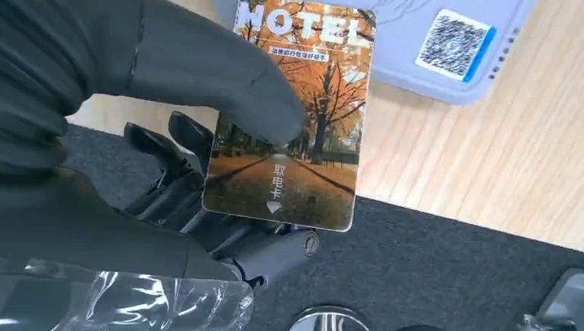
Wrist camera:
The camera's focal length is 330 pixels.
Prompt: Could you figure out which of the spot at (501, 330) and the orange hotel card @ (326, 128) is farther away?
[1] the spot at (501, 330)
[2] the orange hotel card @ (326, 128)
Response: 1

Prompt: How far is the spot at (581, 169) from me, looking through this camera?
[1] 43 millimetres
[2] 179 millimetres
[3] 112 millimetres
[4] 70 millimetres
Response: 2

Prompt: Quick one: depth of the spot at (549, 45)?
[1] 279 millimetres
[2] 156 millimetres
[3] 49 millimetres
[4] 87 millimetres
Response: 2

Prompt: Which is farther away in this picture, the spot at (372, 283) or the spot at (343, 66)?
[1] the spot at (343, 66)
[2] the spot at (372, 283)
Response: 2

